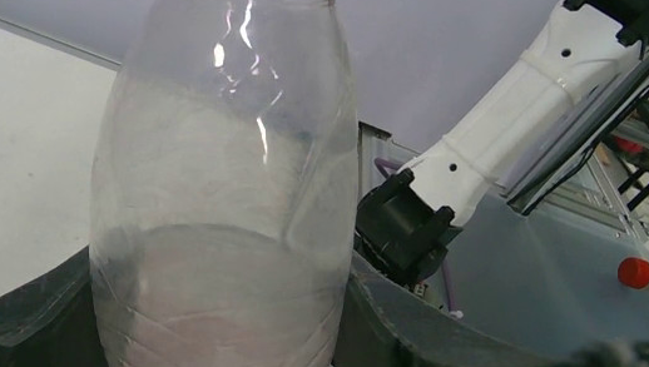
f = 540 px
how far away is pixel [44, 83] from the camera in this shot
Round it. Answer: around 24in
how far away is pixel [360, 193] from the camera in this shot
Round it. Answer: around 28in
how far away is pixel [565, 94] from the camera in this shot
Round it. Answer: around 18in
